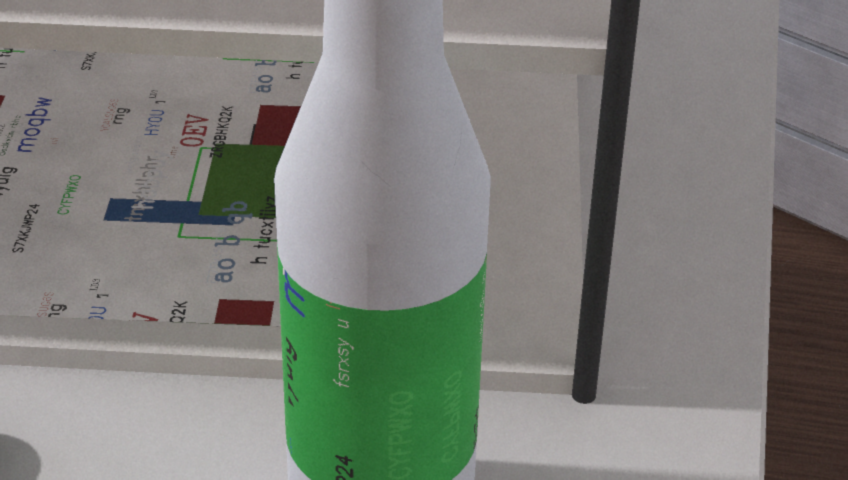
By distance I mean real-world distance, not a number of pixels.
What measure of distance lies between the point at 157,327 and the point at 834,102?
4.642ft

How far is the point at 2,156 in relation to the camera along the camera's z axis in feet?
2.258

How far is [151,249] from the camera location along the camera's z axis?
64.1cm

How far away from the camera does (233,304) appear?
616mm

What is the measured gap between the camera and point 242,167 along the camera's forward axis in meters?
0.685

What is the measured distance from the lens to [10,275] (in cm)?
62.7

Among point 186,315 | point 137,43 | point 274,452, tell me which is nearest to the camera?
point 137,43

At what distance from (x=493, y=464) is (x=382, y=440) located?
0.307ft

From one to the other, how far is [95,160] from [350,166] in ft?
0.919

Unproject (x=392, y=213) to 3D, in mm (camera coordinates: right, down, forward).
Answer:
(-8, -7, 436)

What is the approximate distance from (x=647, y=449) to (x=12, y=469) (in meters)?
0.217

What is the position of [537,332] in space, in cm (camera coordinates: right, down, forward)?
(4.1, 3.4, 60.7)

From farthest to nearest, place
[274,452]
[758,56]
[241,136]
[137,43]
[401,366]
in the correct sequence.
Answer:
1. [758,56]
2. [241,136]
3. [274,452]
4. [137,43]
5. [401,366]

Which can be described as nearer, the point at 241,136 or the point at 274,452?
the point at 274,452

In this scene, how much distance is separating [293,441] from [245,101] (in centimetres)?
25.3

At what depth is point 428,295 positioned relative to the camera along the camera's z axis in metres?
0.453

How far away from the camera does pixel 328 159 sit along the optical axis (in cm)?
43.6

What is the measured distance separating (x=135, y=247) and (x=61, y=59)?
0.146m

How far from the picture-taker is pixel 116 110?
2.353 ft

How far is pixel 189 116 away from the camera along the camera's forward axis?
28.13 inches

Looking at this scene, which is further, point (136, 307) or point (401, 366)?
point (136, 307)

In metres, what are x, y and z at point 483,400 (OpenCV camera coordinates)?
(0.021, 0.057, 0.592)

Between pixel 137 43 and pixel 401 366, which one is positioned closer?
pixel 401 366
